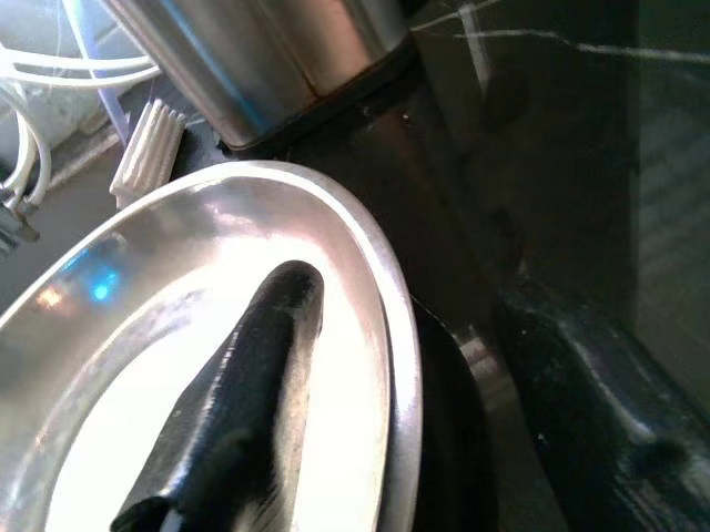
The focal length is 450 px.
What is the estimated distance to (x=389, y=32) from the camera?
215mm

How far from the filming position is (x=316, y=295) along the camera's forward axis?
0.092m

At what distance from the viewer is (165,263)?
0.622 feet

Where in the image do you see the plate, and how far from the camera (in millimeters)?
(133, 276), 192 millimeters

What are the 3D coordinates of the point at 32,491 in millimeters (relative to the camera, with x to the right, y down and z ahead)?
(-114, 84, 157)

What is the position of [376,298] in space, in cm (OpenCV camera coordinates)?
(0.6, 0.9, 10.0)

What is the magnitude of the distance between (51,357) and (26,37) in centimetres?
31.6

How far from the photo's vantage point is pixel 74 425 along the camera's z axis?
0.568ft

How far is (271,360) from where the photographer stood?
6.5 cm

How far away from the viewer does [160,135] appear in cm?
27.6

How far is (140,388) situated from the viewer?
0.554 ft

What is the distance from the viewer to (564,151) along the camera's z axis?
0.138 m

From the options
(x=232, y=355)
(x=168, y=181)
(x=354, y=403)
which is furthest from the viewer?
(x=168, y=181)

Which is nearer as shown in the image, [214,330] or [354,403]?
[354,403]

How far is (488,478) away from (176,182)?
0.152m

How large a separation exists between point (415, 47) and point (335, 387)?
0.598 feet

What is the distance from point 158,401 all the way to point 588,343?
147mm

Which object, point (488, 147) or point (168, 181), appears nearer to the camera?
point (488, 147)
